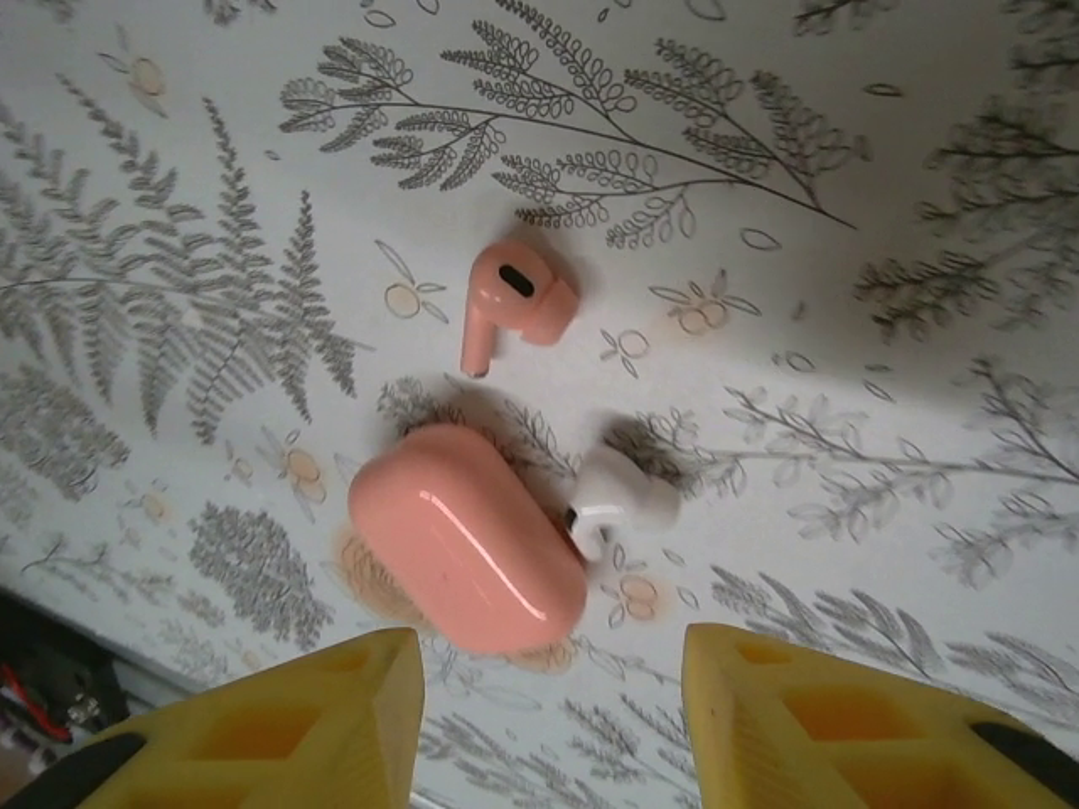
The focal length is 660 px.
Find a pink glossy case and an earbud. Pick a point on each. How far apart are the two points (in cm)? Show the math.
Pink glossy case: pixel (444, 513), depth: about 14.1 cm
Earbud: pixel (515, 294), depth: about 11.8 cm
Difference across the image: about 4.6 cm
Depth difference = 14.1 - 11.8 = 2.3 cm
Straight-line distance = sqrt(difference across the image^2 + depth difference^2) = sqrt(4.6^2 + 2.3^2) = 5.1 cm
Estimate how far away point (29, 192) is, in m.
0.174
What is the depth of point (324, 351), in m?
0.160
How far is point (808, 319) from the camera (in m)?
0.114
